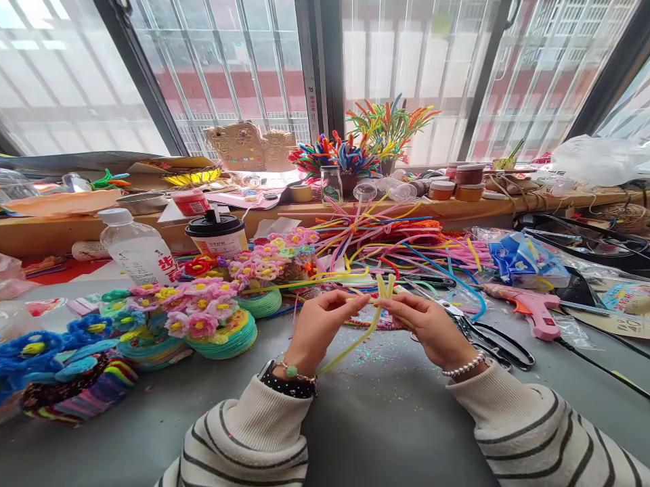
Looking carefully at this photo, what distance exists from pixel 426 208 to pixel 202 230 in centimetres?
49.9

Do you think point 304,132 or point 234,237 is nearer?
point 234,237

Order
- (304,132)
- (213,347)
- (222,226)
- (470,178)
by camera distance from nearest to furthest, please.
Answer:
1. (213,347)
2. (222,226)
3. (470,178)
4. (304,132)

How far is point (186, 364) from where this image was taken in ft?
0.99

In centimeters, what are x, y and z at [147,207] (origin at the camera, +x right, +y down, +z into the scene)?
(-44.0, -12.0, 58.0)

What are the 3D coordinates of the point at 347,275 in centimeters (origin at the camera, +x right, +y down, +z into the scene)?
(4.4, 8.2, 41.1)

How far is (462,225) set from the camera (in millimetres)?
707

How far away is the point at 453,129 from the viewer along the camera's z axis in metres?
0.97

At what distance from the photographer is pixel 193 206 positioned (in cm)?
47.7

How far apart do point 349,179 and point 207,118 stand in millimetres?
837

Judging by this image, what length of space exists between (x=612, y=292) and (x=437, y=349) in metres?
0.41

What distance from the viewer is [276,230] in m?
0.54

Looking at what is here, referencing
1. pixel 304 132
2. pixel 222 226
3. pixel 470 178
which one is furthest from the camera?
pixel 304 132

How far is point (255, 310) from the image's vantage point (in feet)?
1.09

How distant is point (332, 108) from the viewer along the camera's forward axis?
88.7cm

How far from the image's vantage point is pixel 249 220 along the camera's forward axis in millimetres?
563

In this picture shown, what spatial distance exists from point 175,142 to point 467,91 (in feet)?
4.39

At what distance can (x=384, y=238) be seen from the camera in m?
0.51

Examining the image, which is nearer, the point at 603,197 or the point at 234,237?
the point at 234,237

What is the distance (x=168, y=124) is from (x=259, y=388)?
128.8cm

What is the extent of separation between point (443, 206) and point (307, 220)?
35.5cm

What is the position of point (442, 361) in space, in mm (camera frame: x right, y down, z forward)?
(120, 159, 210)
